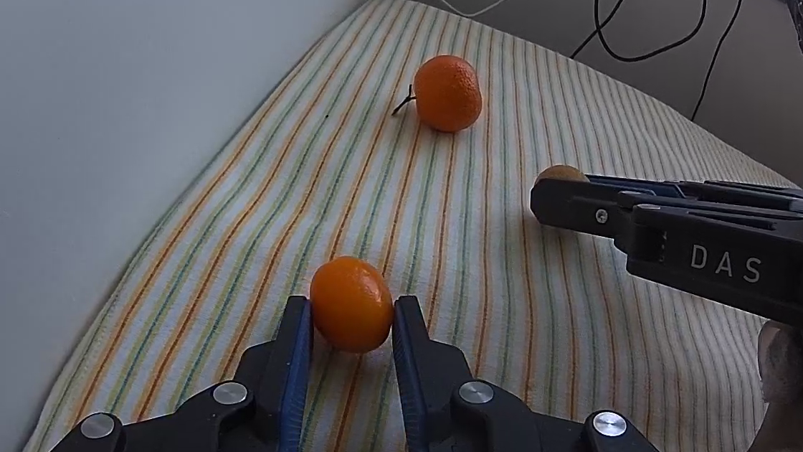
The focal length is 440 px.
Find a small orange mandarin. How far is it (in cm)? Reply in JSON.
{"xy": [351, 303], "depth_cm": 11.5}
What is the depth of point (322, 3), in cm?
24.2
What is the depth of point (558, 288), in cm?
15.7
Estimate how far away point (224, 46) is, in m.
0.154
